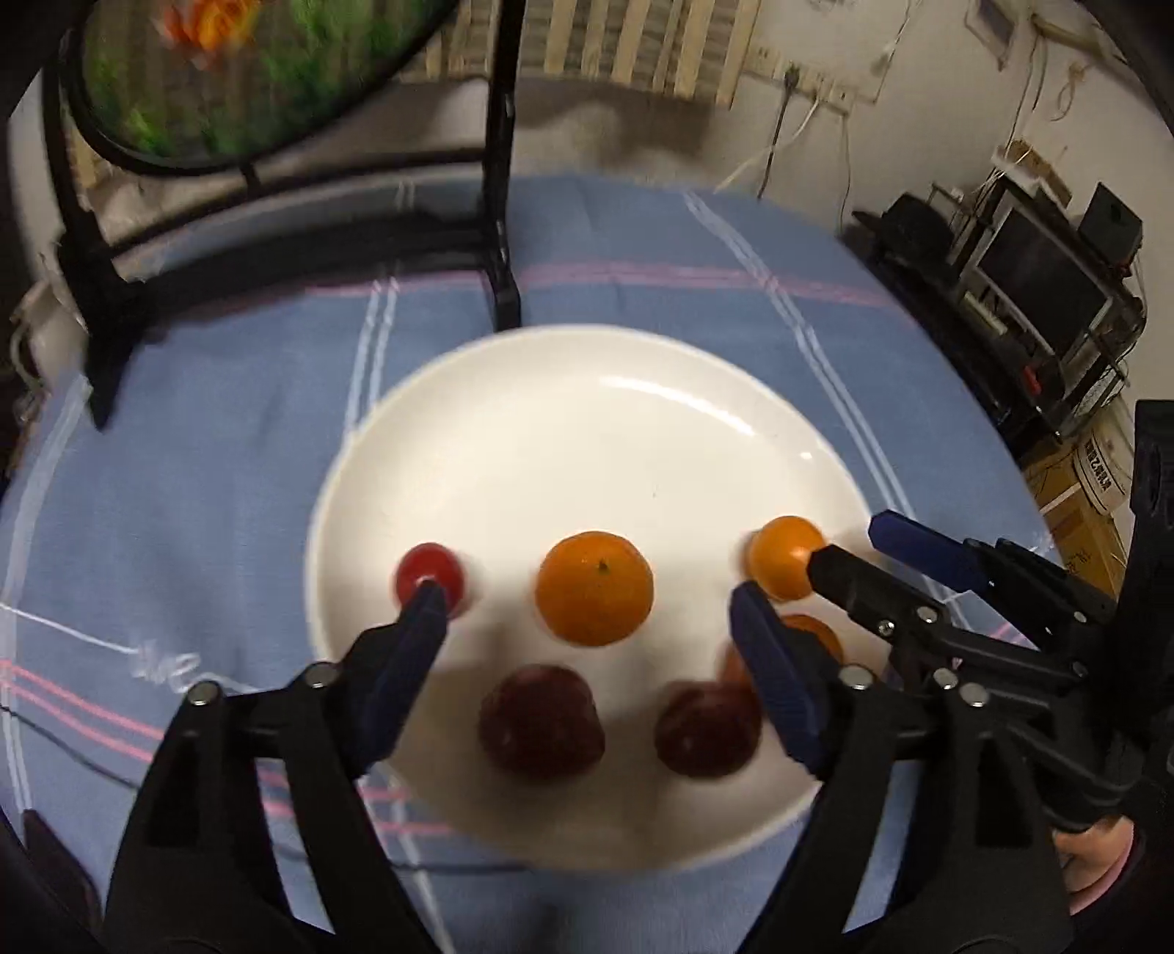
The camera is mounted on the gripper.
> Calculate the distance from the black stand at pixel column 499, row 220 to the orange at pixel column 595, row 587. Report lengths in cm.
Roughly 24.0 cm in a straight line.
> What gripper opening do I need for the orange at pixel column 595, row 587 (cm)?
4.3 cm, roughly.
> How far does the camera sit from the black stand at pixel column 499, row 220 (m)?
The black stand at pixel column 499, row 220 sits about 0.263 m away.
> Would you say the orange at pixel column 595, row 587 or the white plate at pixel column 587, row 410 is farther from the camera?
It's the white plate.
